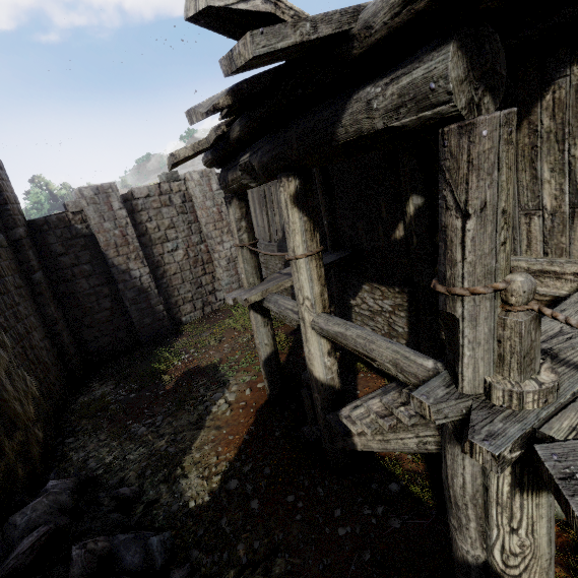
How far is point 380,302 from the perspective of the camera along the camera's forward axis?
648 cm

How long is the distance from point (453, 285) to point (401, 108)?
1.25 meters

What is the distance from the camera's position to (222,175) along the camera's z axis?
5.60 m

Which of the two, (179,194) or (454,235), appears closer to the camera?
(454,235)

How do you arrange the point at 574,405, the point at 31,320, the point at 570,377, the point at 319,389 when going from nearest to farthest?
1. the point at 574,405
2. the point at 570,377
3. the point at 319,389
4. the point at 31,320

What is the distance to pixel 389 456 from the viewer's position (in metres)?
4.94

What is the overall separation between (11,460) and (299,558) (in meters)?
5.38

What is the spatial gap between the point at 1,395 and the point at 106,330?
6379mm

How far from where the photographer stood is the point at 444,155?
6.89 ft

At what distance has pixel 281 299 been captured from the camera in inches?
206

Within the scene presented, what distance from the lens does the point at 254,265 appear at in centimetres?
622

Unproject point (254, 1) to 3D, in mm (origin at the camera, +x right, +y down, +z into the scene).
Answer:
(-232, -1909, 2112)

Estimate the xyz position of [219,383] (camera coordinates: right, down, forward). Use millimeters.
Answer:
(-1839, 2492, 8576)

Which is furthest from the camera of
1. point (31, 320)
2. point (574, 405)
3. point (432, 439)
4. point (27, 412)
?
point (31, 320)

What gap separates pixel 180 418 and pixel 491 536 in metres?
6.52

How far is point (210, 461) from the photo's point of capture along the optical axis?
593 centimetres

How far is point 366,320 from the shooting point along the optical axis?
7075 mm

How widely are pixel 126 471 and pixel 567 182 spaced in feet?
26.4

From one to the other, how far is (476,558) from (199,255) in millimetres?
13692

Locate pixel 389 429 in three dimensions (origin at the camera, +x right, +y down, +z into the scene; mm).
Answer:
(972, 1363, 3232)

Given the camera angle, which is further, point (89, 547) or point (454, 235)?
point (89, 547)

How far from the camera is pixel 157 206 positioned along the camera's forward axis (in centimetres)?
1327

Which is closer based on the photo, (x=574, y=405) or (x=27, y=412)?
(x=574, y=405)
